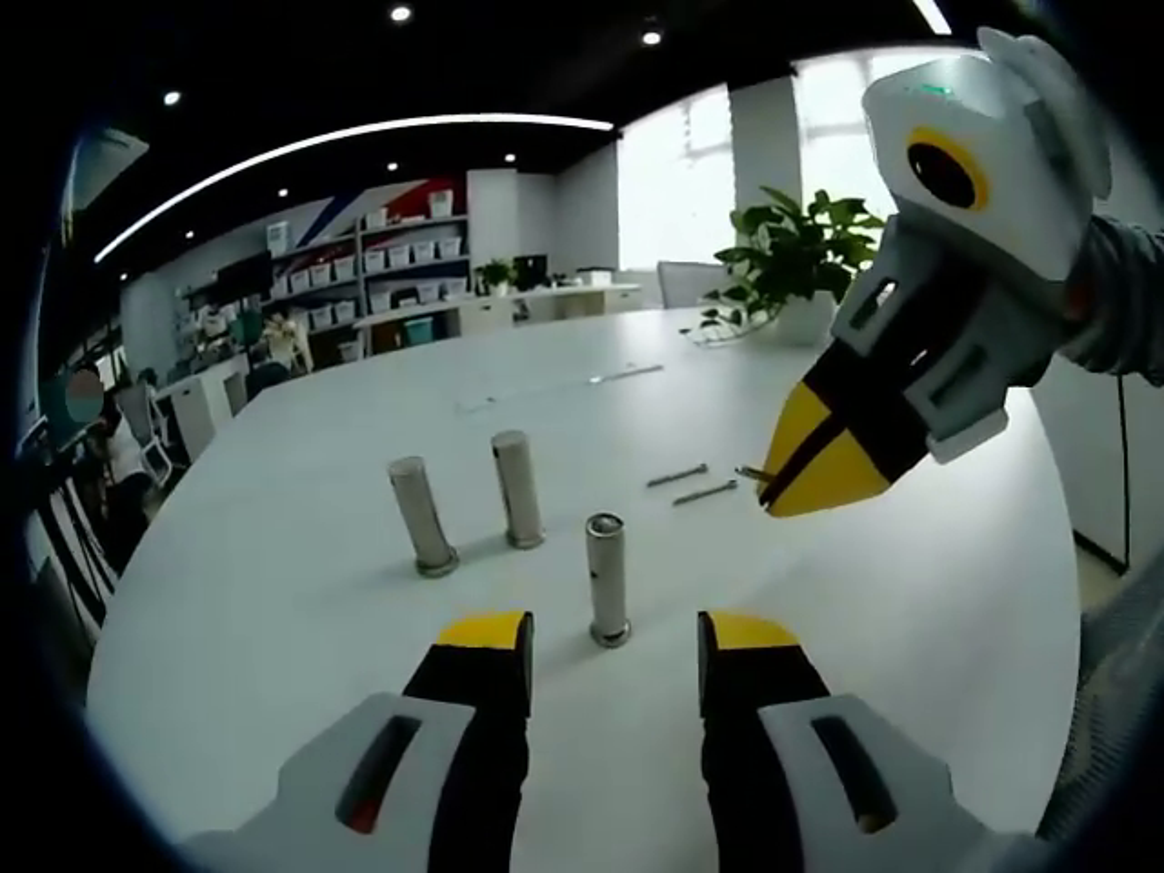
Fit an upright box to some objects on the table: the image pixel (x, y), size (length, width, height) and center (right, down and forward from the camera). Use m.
- silver metal cylinder: [604, 531], [0.015, 0.012, 0.062], [0.011, 0.060, 0.141] m

